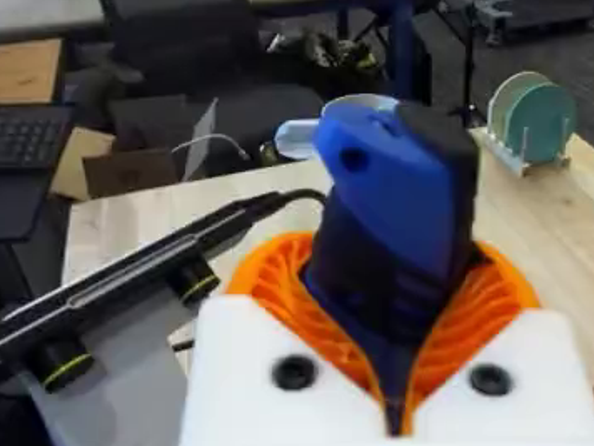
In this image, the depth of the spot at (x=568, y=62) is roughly three hundred forty-one centimetres.
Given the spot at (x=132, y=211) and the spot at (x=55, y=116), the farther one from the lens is the spot at (x=55, y=116).
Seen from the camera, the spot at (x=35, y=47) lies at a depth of one hundred seventy-two centimetres.
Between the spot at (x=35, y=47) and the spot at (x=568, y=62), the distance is two hundred eighty-eight centimetres.
